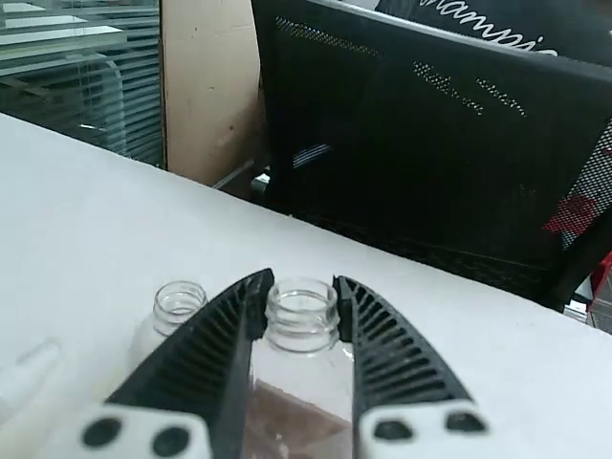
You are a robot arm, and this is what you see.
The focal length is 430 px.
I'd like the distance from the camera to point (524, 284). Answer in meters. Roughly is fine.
approximately 0.50 m
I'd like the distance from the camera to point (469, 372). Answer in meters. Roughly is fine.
approximately 0.32 m
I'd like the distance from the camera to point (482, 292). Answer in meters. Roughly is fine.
approximately 0.41 m
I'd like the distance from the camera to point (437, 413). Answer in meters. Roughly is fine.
approximately 0.08 m
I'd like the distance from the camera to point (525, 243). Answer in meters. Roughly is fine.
approximately 0.47 m
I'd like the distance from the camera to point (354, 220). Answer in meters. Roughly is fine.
approximately 0.56 m
